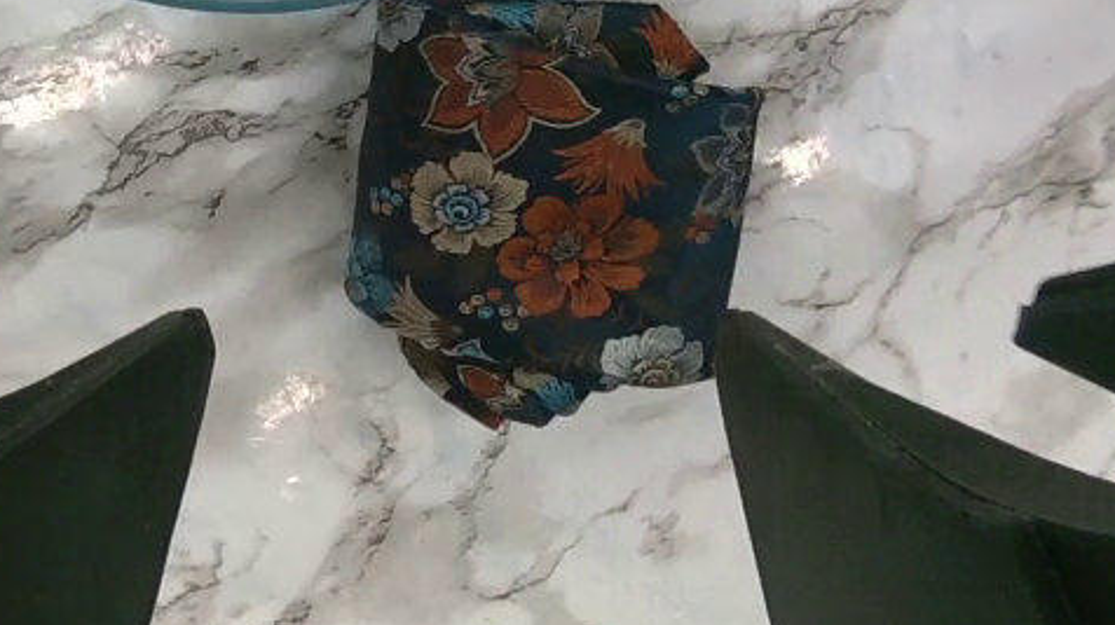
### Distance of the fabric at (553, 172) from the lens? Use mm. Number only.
188

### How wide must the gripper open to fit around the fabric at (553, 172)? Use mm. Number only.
85

